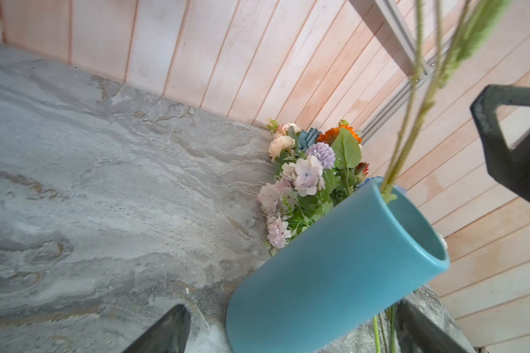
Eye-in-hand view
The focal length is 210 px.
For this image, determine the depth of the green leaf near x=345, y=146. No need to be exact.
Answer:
19 inches
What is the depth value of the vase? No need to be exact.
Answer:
5 inches
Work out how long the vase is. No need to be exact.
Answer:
9 inches
